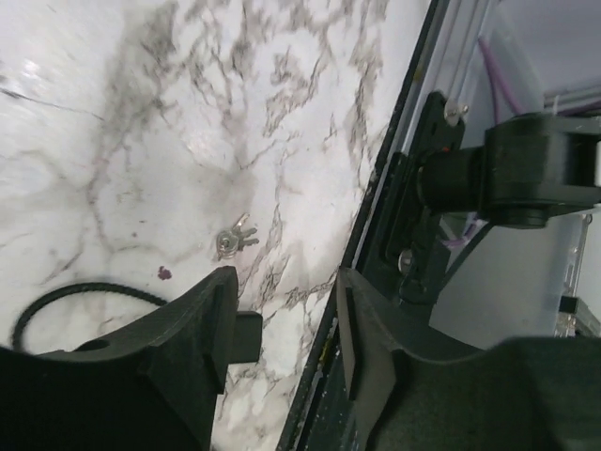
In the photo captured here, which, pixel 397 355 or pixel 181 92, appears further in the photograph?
pixel 181 92

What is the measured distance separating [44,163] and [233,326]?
14.1 cm

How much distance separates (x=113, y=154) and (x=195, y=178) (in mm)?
51

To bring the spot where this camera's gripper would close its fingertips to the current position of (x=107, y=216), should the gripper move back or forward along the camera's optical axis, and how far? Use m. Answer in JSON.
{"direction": "forward", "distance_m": 0.061}

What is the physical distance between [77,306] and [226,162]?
0.126m

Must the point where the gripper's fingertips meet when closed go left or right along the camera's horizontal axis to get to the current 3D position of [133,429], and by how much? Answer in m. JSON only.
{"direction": "left", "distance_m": 0.023}

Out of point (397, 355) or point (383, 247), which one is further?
point (383, 247)

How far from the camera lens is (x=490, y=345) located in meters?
0.502

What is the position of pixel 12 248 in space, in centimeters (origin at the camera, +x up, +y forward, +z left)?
(-0.9, 18.4, 14.7)

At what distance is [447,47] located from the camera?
1.369 feet

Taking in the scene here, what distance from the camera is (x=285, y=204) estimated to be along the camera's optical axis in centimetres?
28.7

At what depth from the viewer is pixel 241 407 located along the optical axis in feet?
0.878

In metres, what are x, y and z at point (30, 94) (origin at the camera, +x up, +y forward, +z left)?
(0.069, 0.186, 0.140)

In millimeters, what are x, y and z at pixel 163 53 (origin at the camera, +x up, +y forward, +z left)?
(110, 227, 87)

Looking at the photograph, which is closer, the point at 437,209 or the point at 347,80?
the point at 347,80

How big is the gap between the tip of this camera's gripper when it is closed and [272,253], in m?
0.132

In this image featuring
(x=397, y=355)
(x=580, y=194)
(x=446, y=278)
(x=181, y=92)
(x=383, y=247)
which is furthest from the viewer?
(x=446, y=278)

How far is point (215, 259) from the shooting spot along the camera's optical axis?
0.825 feet

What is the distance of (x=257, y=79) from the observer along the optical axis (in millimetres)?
268

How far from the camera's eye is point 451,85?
16.66 inches

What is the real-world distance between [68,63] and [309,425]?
31.1cm

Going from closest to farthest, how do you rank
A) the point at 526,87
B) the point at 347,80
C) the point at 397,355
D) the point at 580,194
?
the point at 397,355
the point at 580,194
the point at 347,80
the point at 526,87

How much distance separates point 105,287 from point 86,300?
0.039ft

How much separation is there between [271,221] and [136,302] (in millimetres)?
109

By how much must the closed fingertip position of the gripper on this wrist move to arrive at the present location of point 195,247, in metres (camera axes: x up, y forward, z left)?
(0.007, 0.094, 0.064)

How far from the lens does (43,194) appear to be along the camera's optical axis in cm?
19.1

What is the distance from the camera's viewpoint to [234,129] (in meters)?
0.258
